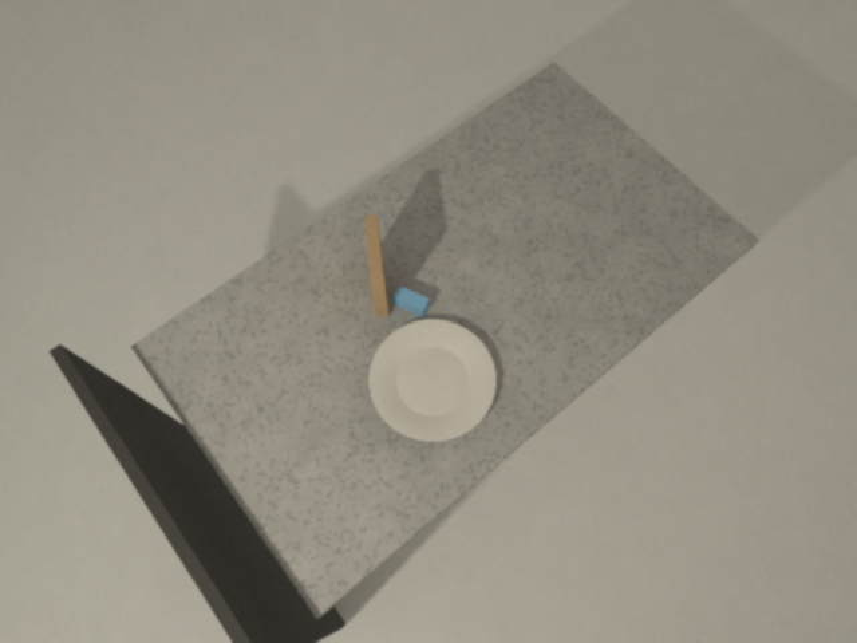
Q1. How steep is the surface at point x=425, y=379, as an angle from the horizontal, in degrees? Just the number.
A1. 0

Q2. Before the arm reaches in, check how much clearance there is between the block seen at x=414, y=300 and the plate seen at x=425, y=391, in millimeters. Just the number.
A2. 13

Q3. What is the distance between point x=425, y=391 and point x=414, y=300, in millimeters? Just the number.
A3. 164

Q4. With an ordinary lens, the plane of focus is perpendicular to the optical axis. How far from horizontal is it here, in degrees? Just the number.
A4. 22

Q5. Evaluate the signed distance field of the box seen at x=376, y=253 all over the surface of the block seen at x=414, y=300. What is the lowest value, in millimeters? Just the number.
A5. 12

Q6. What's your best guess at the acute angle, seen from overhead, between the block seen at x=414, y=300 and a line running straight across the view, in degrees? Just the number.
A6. 26

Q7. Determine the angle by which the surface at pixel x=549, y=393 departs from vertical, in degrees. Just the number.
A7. 90

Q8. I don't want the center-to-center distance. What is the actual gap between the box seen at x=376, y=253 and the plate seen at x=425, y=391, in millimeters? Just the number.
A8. 37

